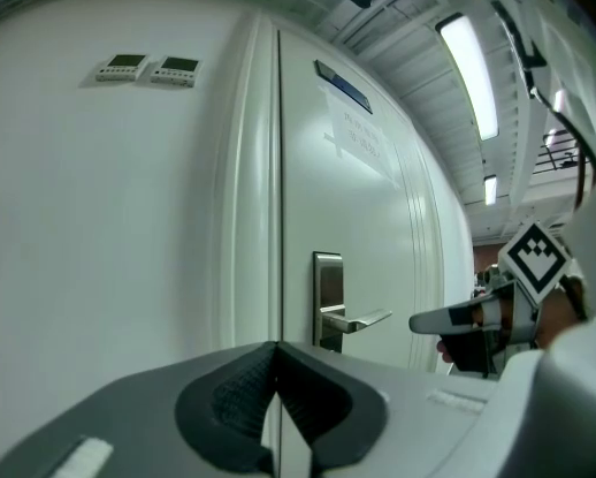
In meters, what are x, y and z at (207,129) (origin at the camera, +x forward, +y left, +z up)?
(0.236, 0.137, 0.179)

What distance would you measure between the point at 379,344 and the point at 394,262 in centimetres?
23.8

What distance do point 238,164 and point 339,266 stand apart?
0.814 ft

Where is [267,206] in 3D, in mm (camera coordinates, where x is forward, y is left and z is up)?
(266, 46, 51)

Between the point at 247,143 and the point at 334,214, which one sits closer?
the point at 247,143

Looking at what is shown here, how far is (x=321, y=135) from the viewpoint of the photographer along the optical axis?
38.7cm

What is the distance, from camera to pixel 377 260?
16.98 inches

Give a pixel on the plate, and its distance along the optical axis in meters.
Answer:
[328,294], 0.299 meters

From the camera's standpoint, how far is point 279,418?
0.655 feet

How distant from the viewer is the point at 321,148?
14.79 inches

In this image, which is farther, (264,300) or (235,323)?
(264,300)

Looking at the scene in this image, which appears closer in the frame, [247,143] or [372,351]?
[247,143]

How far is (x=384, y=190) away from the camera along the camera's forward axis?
521mm

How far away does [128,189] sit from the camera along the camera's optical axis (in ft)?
0.525

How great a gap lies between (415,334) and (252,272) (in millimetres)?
694

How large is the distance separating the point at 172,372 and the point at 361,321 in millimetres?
277

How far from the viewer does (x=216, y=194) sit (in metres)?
0.220

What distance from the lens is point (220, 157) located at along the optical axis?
0.762ft
